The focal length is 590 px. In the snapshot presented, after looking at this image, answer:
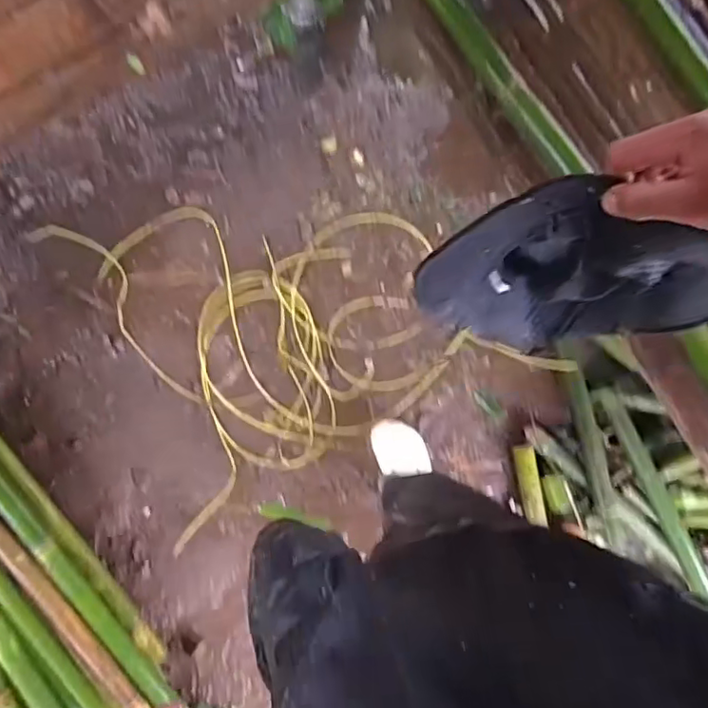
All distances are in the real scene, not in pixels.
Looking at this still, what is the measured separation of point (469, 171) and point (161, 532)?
116.1 cm

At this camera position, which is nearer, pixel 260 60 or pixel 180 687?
pixel 180 687

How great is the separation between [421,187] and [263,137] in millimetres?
417

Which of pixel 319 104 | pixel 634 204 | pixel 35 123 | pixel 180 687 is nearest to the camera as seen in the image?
pixel 634 204

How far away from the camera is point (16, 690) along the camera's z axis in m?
1.14

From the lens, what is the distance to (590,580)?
463 millimetres

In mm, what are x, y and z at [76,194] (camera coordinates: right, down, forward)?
(-706, -404, 1454)

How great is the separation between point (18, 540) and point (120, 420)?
35.3 cm

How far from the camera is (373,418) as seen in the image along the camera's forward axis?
1438 millimetres

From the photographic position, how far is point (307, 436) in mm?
1423

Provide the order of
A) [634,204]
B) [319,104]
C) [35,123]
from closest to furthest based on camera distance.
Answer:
[634,204] → [35,123] → [319,104]

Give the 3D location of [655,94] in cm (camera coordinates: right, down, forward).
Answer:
(48.7, -42.3, 102.0)

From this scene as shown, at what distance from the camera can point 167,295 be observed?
4.664 ft

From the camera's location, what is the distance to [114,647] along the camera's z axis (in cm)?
118.0

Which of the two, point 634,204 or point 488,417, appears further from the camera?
point 488,417

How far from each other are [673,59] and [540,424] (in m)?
0.80

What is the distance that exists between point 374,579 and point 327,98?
1.28m

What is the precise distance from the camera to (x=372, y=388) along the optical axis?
1450 mm

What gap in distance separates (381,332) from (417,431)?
0.26 meters

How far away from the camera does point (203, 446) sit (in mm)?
1398

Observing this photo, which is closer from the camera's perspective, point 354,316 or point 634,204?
point 634,204

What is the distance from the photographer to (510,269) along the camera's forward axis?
0.65 metres

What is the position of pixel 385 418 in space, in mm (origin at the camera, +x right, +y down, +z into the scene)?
(70, 155, 1430)
